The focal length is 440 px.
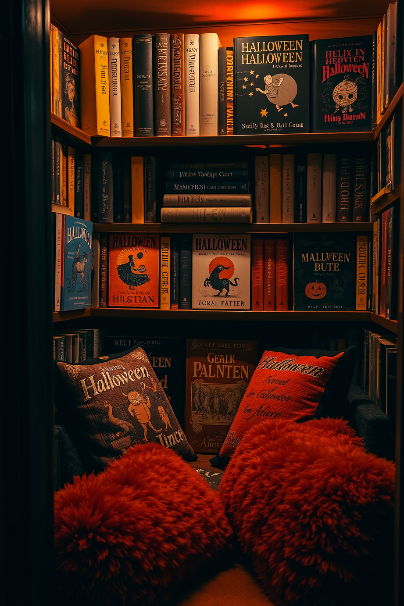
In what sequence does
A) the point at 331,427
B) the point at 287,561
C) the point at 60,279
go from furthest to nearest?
the point at 60,279 → the point at 331,427 → the point at 287,561

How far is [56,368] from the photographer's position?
1261mm

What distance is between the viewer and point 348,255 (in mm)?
1696

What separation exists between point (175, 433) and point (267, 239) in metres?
0.85

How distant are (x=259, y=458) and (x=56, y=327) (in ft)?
3.61

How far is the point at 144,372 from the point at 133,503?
0.63 m

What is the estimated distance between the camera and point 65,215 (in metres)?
1.50

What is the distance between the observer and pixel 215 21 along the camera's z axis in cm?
178

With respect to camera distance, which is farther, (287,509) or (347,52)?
(347,52)

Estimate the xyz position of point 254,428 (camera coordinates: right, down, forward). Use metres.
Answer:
(0.14, 0.33, 1.15)

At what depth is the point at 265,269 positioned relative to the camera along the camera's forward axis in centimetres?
174

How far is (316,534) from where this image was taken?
2.55 ft

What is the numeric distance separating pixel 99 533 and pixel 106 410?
1.56 ft

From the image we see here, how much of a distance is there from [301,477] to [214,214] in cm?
110

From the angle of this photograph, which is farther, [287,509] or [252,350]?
[252,350]

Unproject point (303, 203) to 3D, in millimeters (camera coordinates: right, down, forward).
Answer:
(396, -390, 1706)

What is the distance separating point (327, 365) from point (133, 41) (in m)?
1.41

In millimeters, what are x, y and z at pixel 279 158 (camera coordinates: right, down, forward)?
(304, -566, 1711)

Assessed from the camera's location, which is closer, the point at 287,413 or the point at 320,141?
the point at 287,413

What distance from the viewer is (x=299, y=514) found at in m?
0.81

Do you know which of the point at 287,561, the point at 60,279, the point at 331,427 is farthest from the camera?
the point at 60,279

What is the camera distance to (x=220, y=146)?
5.75ft

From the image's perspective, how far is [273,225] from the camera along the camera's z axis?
1.70 m
